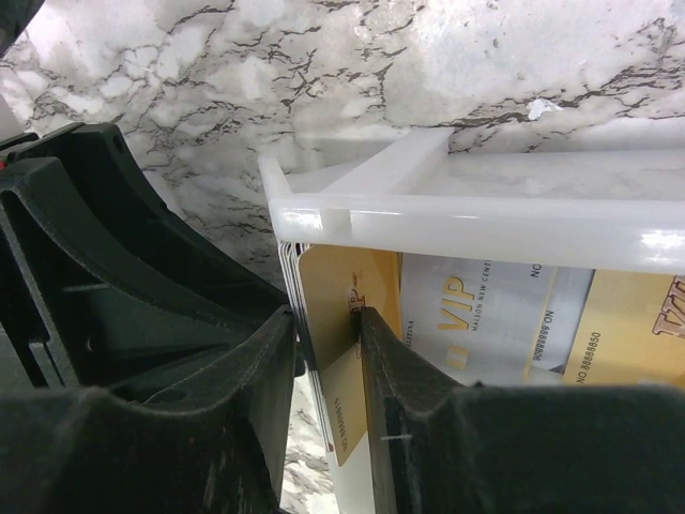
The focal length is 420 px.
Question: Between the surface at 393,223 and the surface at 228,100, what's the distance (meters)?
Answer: The distance is about 0.124 m.

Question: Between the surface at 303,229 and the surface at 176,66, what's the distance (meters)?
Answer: The distance is about 0.129 m.

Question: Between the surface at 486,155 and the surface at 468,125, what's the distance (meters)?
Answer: The distance is about 0.012 m.

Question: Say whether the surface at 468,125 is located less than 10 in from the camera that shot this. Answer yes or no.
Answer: yes

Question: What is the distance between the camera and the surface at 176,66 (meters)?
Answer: The camera is 0.184 m from the surface at 176,66.

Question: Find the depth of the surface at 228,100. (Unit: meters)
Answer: Close to 0.180 m.

